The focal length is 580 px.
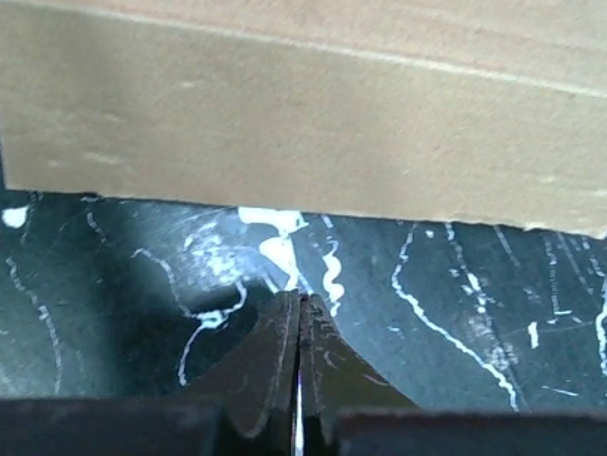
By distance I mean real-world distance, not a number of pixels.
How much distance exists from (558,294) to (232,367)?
0.144 meters

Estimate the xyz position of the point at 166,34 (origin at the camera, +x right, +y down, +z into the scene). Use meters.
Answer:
(-0.026, -0.037, 0.112)

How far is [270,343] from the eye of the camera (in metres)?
0.107

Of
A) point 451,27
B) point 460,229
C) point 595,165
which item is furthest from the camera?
point 460,229

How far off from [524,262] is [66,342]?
5.69 inches

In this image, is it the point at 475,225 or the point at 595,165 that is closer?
the point at 595,165

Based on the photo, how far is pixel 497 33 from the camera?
133 millimetres

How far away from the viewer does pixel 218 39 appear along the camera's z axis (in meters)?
0.115

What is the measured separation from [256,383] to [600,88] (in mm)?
113

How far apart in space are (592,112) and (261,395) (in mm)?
113

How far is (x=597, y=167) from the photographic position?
0.535 ft

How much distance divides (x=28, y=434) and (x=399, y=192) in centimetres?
13.8

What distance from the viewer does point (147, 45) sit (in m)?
0.113

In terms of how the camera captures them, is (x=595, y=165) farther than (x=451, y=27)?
Yes

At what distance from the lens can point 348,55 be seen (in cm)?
12.3

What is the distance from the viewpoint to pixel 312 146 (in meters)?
0.142

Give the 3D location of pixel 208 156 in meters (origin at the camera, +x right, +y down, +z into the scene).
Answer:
(-0.023, -0.017, 0.141)

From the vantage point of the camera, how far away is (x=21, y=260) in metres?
0.148

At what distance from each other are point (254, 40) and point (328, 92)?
21mm

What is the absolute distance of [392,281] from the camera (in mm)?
179

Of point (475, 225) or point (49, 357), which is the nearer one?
point (49, 357)

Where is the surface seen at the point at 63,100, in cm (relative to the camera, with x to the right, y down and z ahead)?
(-5.0, -2.7, 12.1)

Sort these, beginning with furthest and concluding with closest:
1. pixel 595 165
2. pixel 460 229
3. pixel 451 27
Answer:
1. pixel 460 229
2. pixel 595 165
3. pixel 451 27
